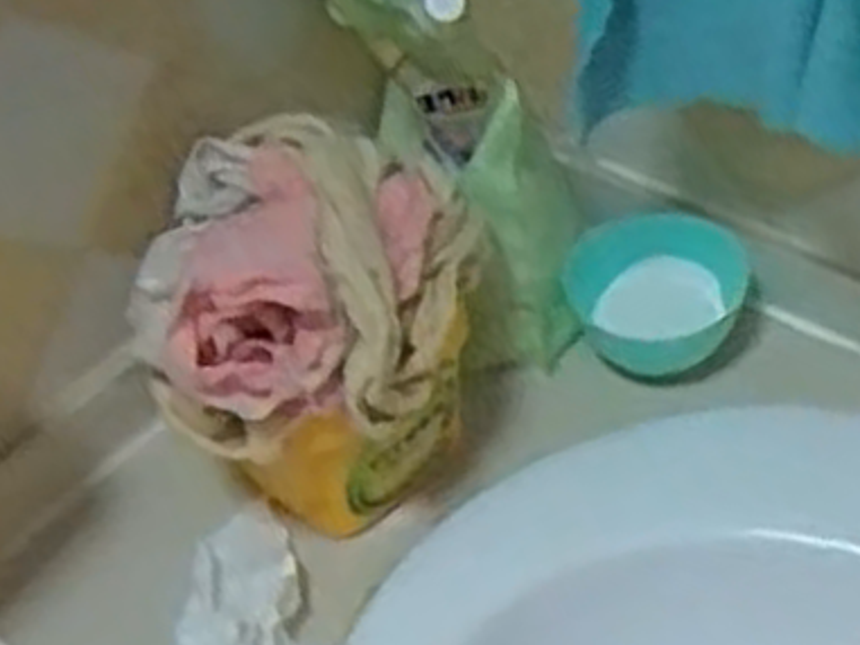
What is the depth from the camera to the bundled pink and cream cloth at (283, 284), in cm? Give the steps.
Edges: (134, 282), (476, 282)
True size across the line of sight ≈ 16.4 cm
Size in pixels = 476 − 134 = 342 px
Focal length ≈ 1640 px
Depth = focal length × true size ÷ size in pixels = 1640 × 16.4 ÷ 342 = 78.6 cm
